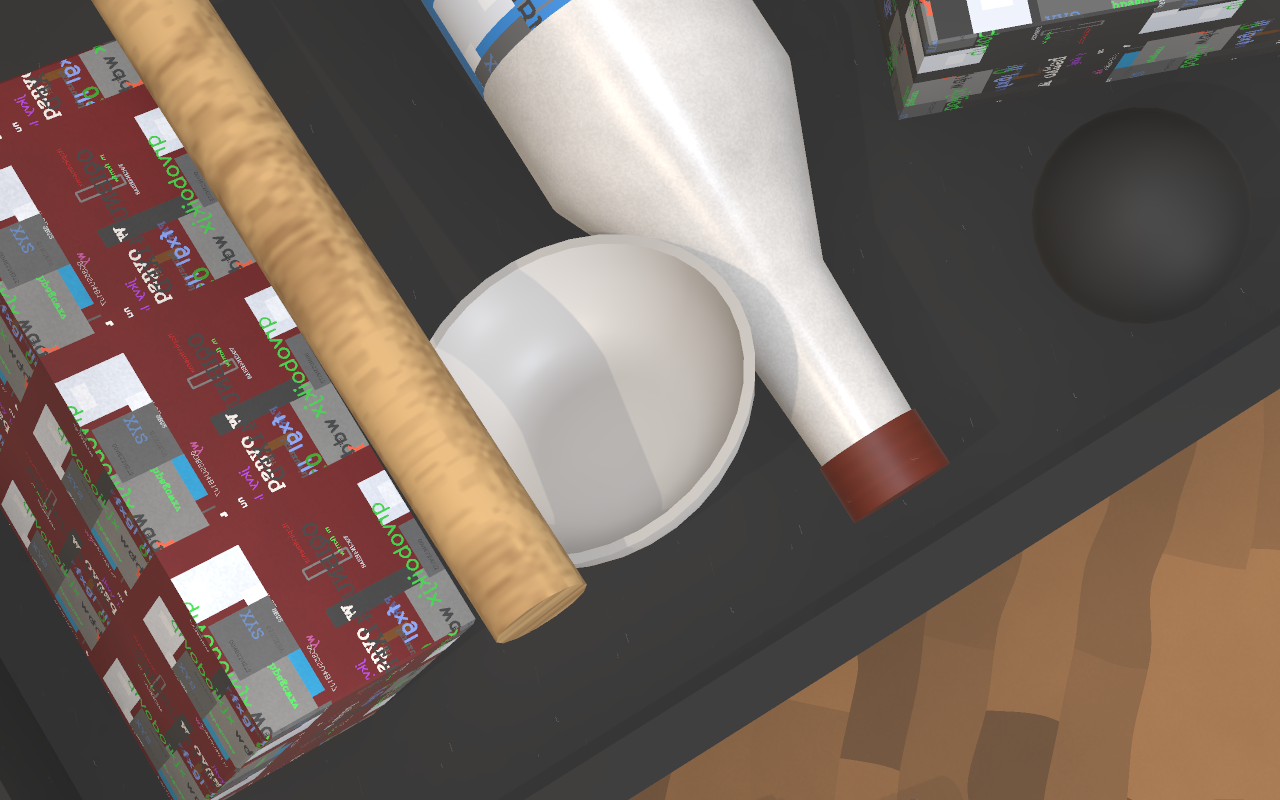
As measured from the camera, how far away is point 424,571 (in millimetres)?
576

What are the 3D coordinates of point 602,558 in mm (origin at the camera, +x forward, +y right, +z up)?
(577, -9, -39)

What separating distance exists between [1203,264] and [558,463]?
0.178 m

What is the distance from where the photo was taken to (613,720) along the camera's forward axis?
65.3 cm

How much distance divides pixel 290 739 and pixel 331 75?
8.07 inches

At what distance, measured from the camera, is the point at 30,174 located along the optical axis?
0.576 m

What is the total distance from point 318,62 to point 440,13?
62 millimetres

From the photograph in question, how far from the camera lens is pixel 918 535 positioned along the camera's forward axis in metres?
0.661

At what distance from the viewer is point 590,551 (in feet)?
1.894

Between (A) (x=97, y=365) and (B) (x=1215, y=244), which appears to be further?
(B) (x=1215, y=244)

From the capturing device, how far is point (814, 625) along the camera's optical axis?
58.6cm

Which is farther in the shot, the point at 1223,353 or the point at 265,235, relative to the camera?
the point at 1223,353

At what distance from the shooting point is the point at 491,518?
1.783ft

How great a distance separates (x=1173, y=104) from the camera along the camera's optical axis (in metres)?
0.680

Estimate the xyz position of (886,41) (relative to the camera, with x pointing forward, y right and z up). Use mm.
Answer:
(675, 71, 103)

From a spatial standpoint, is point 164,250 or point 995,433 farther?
point 995,433
